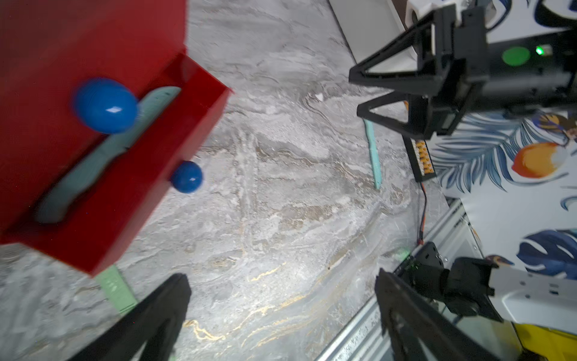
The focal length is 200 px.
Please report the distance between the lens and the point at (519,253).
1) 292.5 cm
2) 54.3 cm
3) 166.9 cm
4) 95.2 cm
2
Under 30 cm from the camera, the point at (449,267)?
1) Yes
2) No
2
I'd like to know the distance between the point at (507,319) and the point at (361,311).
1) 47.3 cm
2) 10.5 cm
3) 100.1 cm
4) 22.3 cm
4
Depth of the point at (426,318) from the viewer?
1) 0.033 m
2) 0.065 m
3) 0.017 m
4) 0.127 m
2
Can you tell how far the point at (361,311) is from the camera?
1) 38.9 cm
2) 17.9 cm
1
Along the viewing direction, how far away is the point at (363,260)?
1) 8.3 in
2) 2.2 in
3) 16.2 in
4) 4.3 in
3
